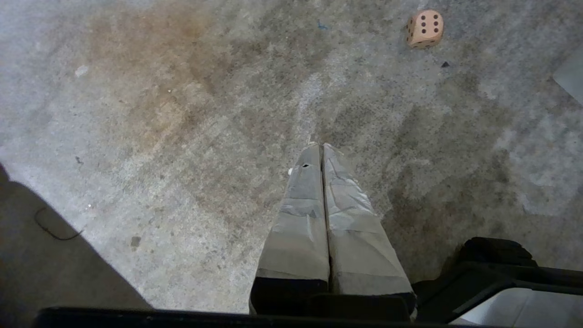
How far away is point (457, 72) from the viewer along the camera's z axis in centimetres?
55.6

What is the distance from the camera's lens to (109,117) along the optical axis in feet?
1.889

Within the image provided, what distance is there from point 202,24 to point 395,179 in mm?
477

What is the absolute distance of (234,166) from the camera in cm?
57.4

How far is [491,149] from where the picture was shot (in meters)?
0.562

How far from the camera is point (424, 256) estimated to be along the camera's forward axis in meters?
0.575

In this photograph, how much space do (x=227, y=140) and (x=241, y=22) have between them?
229mm

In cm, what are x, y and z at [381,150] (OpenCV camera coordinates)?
(17.2, -3.9, 56.7)

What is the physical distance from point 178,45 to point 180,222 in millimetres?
345

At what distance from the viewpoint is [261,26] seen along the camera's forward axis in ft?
1.841

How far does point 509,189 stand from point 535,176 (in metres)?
0.053

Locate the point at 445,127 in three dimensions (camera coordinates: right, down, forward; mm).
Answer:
(294, -82, 562)

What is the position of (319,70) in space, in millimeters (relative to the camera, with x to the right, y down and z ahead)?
(54, -191, 562)

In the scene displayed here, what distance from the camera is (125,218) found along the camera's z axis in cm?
58.5

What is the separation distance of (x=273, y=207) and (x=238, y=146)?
0.442ft

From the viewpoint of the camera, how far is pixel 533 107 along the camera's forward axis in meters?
0.556

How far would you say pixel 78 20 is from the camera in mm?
569

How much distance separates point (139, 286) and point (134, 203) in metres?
0.168
